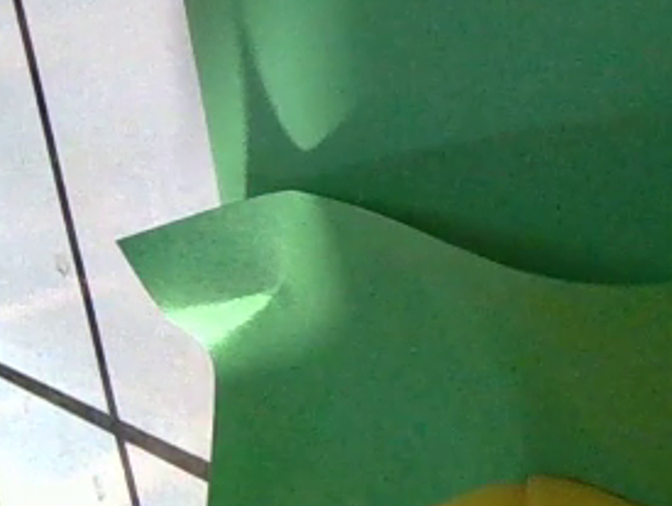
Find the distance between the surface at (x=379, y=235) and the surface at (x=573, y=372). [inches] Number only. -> 1.0
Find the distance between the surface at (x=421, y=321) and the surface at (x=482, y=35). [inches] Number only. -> 1.2
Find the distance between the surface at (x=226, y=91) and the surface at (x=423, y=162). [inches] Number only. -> 1.4
